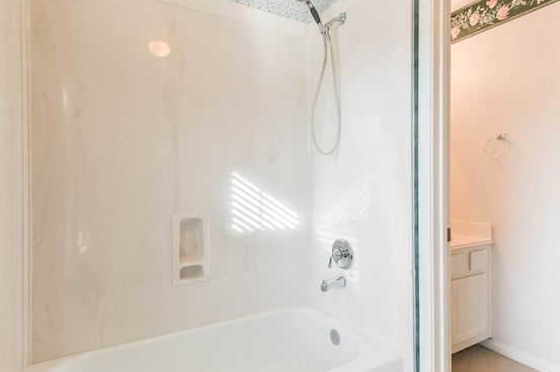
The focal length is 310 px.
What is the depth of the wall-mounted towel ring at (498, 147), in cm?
235.3
